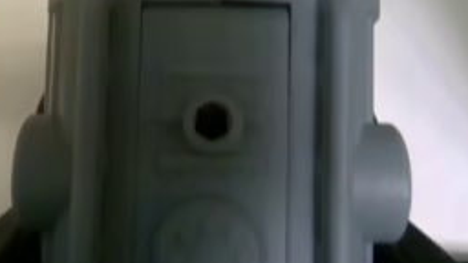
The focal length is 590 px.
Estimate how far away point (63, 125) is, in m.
0.08
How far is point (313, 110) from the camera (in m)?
0.08
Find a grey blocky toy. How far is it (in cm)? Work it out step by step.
Pixel: (211, 165)
Opposite edges: (15, 156), (406, 156)
Apparent size = 406 − 15 = 391 px
True size ≈ 5.5 cm
Depth = focal length × true size ÷ apparent size = 590 × 5.5 ÷ 391 = 8.3 cm
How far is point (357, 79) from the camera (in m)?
0.08
